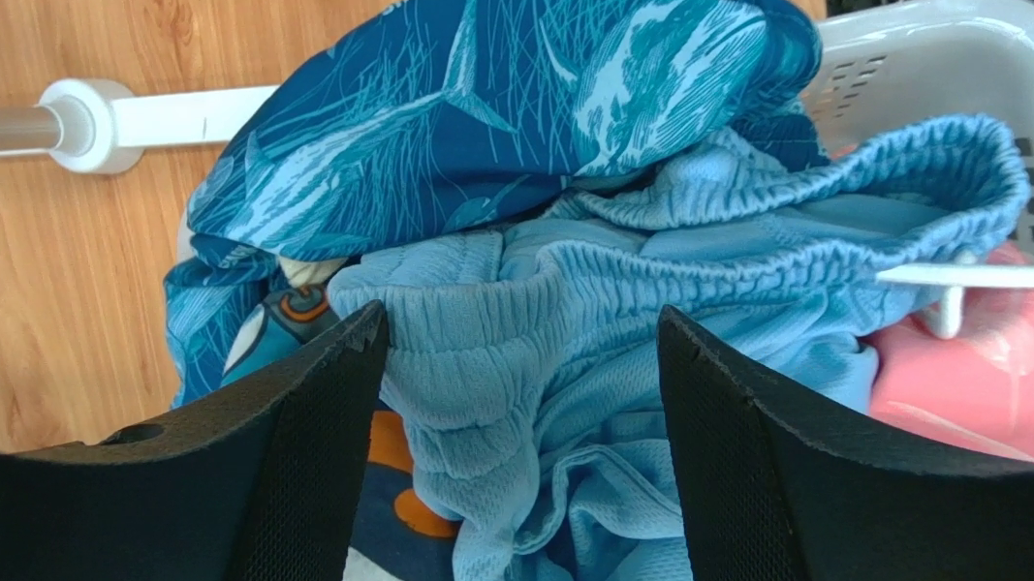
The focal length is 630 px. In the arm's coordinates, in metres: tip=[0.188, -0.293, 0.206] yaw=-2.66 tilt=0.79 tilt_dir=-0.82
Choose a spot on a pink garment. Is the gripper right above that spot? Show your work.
Pink garment: at (1018, 390)
Going straight down, the gripper lands at: (523, 322)
Offset right in the image ≈ 0.140 m
Offset up in the image ≈ -0.032 m
Image right, in the arm's axes = (cos(yaw), sin(yaw)) = (cos(-2.66), sin(-2.66)) = (-0.886, -0.463)
Image up, in the arm's axes = (-sin(yaw), cos(yaw)) = (0.463, -0.886)
Move = offset right × image right + offset up × image up = 0.140 × (-0.886, -0.463) + (-0.032) × (0.463, -0.886) = (-0.139, -0.036) m
Target = tip + move = (0.188, -0.293) + (-0.139, -0.036) = (0.049, -0.329) m
Distance to move = √((-0.139)² + (-0.036)²) = 0.144 m
Lined up (within 0.02 m)? 0.144 ≥ 0.02, so no
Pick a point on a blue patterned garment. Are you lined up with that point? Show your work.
Blue patterned garment: at (536, 78)
Going straight down, the gripper lands at: (523, 322)
Offset right in the image ≈ -0.010 m, after correcting for the viewing angle (in raw pixels, the point is right of the landing spot)
Offset up in the image ≈ 0.064 m
Image right, in the arm's axes = (cos(yaw), sin(yaw)) = (cos(-2.66), sin(-2.66)) = (-0.886, -0.463)
Image up, in the arm's axes = (-sin(yaw), cos(yaw)) = (0.463, -0.886)
Move = offset right × image right + offset up × image up = -0.010 × (-0.886, -0.463) + 0.064 × (0.463, -0.886) = (0.038, -0.052) m
Target = tip + move = (0.188, -0.293) + (0.038, -0.052) = (0.226, -0.345) m
Distance to move = √(0.038² + (-0.052)²) = 0.064 m
Lined up (within 0.02 m)? 0.064 ≥ 0.02, so no
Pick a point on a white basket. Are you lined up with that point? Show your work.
White basket: at (966, 51)
Going straight down, the gripper lands at: (523, 322)
Offset right in the image ≈ 0.122 m
Offset up in the image ≈ 0.076 m
Image right, in the arm's axes = (cos(yaw), sin(yaw)) = (cos(-2.66), sin(-2.66)) = (-0.886, -0.463)
Image up, in the arm's axes = (-sin(yaw), cos(yaw)) = (0.463, -0.886)
Move = offset right × image right + offset up × image up = 0.122 × (-0.886, -0.463) + 0.076 × (0.463, -0.886) = (-0.073, -0.124) m
Target = tip + move = (0.188, -0.293) + (-0.073, -0.124) = (0.115, -0.417) m
Distance to move = √((-0.073)² + (-0.124)²) = 0.144 m
Lined up (within 0.02 m)? 0.144 ≥ 0.02, so no
